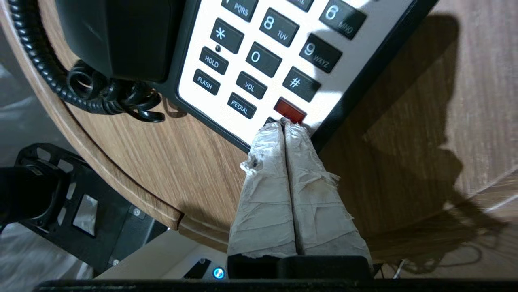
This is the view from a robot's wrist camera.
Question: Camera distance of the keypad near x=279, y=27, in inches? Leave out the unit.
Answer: 4.1

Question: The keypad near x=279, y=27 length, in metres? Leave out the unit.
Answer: 0.014

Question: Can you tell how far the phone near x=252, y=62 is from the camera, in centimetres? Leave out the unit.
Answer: 11.6

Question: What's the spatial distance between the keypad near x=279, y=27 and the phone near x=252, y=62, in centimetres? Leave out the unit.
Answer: 1.9

